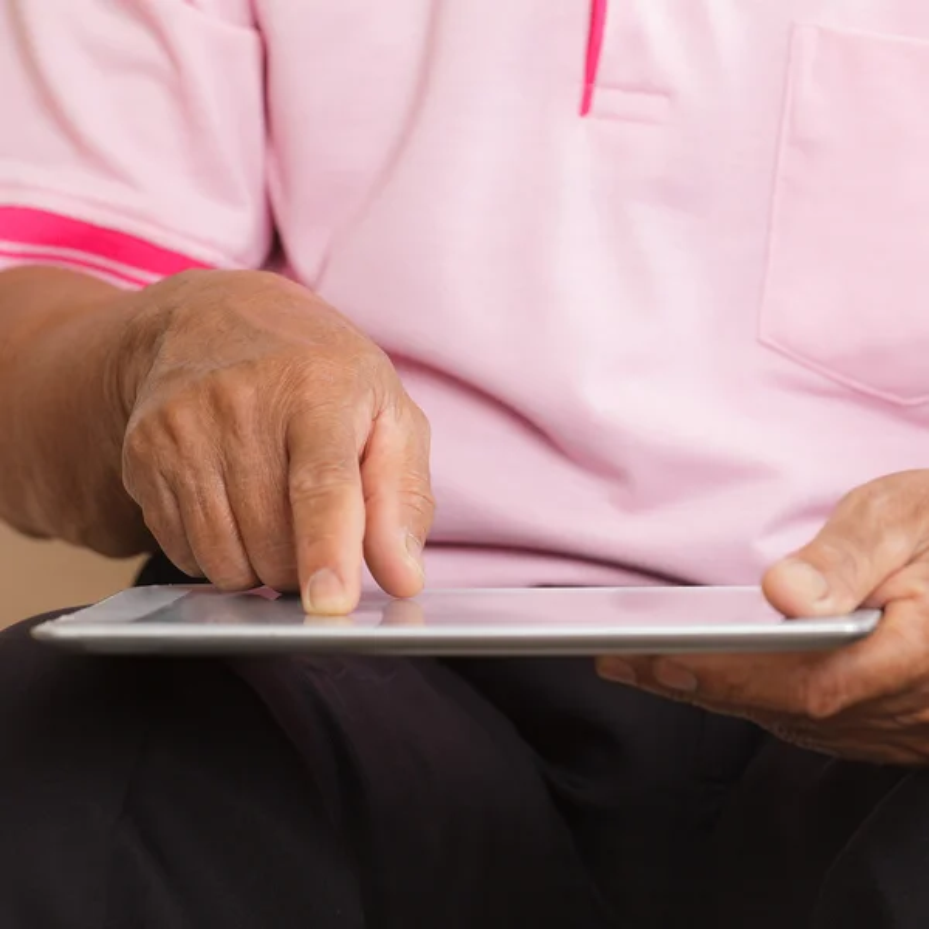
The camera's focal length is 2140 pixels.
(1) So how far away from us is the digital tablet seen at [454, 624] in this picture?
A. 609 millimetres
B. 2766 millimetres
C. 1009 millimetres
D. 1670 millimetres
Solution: A.
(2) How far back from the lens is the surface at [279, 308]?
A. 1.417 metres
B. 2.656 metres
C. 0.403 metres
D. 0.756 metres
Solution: D.
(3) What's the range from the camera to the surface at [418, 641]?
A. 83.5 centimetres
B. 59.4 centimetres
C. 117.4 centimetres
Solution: B.
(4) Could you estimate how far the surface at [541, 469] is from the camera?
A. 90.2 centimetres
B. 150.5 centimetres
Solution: A.
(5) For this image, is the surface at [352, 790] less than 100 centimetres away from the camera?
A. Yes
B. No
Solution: A.
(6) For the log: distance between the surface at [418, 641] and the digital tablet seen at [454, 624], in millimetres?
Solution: 18 millimetres
